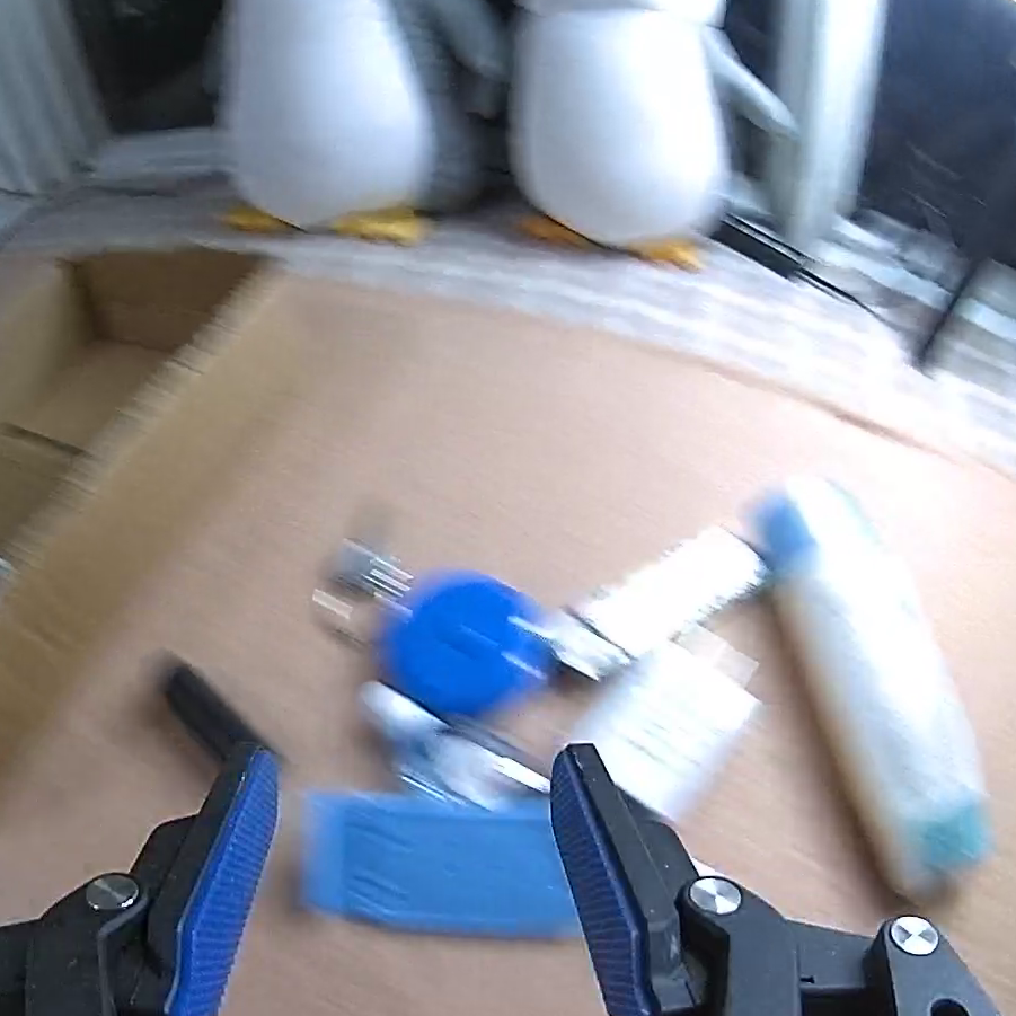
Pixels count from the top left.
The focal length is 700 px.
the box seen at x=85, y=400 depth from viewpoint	335 millimetres
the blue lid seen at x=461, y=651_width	50 millimetres
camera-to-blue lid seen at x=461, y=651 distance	219 millimetres
